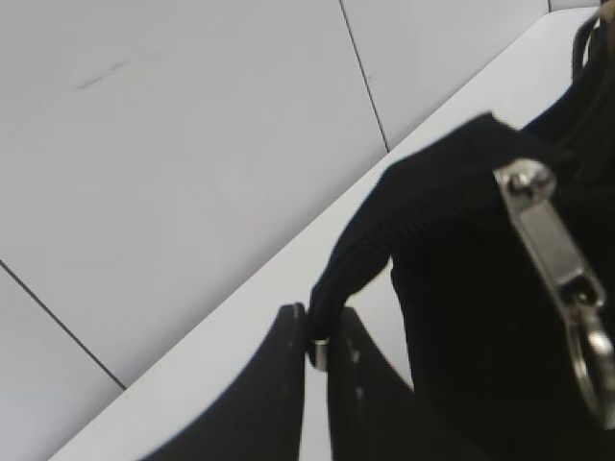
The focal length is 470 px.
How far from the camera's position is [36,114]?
1.180ft

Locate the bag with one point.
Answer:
(480, 317)

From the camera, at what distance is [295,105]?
50.5 cm

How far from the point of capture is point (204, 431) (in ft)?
0.223

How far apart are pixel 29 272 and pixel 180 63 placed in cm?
21.3

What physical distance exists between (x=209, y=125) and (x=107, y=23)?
11.7cm

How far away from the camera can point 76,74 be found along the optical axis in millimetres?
371

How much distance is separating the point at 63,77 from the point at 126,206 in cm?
11.4

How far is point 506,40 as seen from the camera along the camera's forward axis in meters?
0.722

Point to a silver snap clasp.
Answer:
[557, 254]

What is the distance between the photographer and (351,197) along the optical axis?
53.9 centimetres

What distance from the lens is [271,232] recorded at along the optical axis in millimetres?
521

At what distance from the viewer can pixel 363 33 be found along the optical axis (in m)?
0.542

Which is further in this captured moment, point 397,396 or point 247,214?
point 247,214

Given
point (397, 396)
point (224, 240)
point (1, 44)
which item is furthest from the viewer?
point (224, 240)

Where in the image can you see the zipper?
(320, 353)

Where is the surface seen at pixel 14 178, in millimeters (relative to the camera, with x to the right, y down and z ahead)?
(-221, -28, 360)

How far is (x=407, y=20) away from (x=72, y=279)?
0.469 metres

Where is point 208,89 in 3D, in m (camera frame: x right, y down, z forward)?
(-0.092, -0.116, 0.440)

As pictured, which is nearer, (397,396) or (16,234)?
(397,396)
